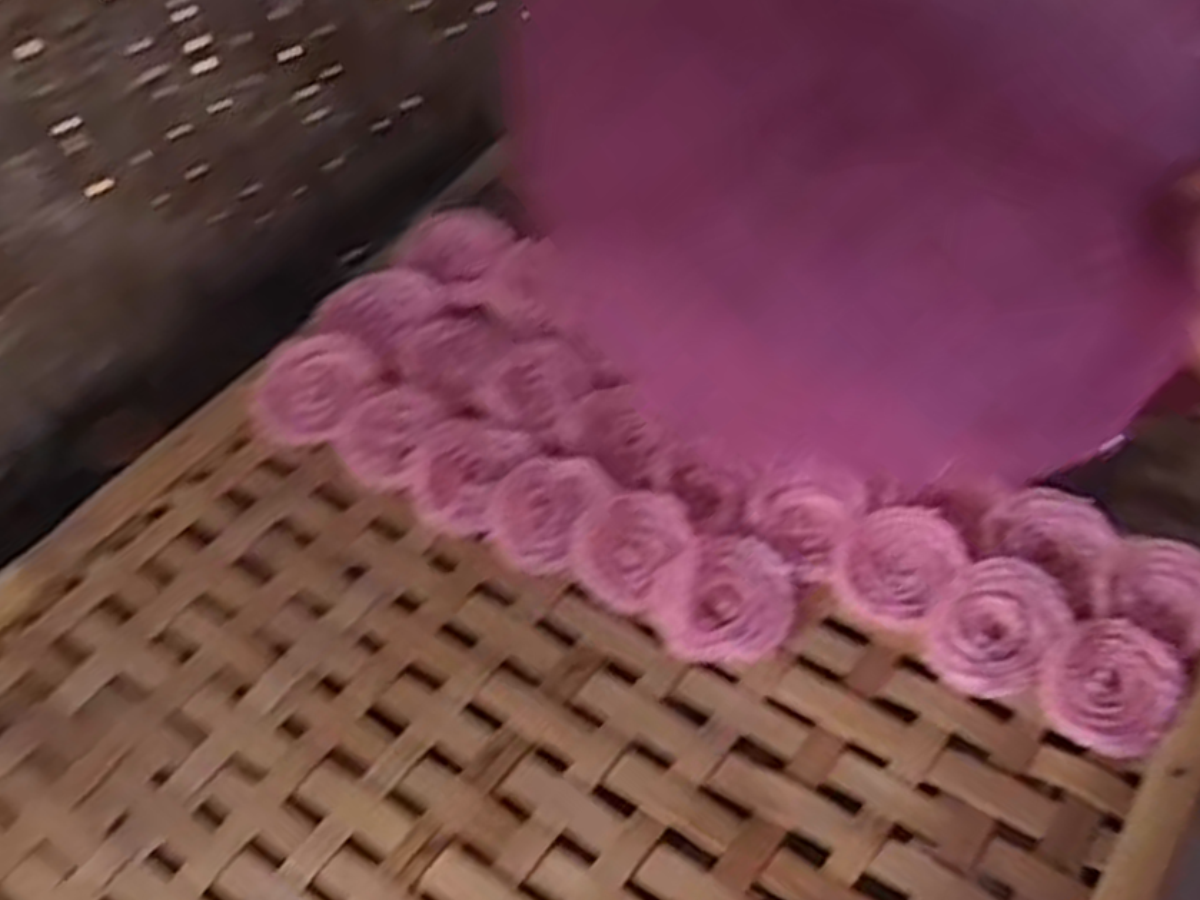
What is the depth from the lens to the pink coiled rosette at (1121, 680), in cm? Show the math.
Edge pixels: (1054, 650), (1173, 718)
True size across the line of sight ~ 7.3 cm
Size in the image = sqrt((1173 - 1054)**2 + (718 - 650)**2) = 137 px
Focal length ~ 1110 px
Depth = focal length * true size / size in the image = 1110 * 7.3 / 137 = 59.1 cm
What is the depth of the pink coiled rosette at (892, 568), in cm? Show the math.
Edge pixels: (937, 511), (854, 615)
True size across the line of sight ~ 7.6 cm
Size in the image = sqrt((937 - 854)**2 + (615 - 511)**2) = 133 px
Depth = focal length * true size / size in the image = 1110 * 7.6 / 133 = 63.4 cm
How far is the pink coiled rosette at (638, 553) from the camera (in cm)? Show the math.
Edge pixels: (670, 496), (604, 604)
True size across the line of sight ~ 7.3 cm
Size in the image = sqrt((670 - 604)**2 + (604 - 496)**2) = 127 px
Depth = focal length * true size / size in the image = 1110 * 7.3 / 127 = 63.8 cm
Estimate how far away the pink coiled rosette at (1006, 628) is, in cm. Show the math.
Edge pixels: (1039, 567), (955, 688)
True size across the line of sight ~ 8.1 cm
Size in the image = sqrt((1039 - 955)**2 + (688 - 567)**2) = 147 px
Depth = focal length * true size / size in the image = 1110 * 8.1 / 147 = 61.2 cm
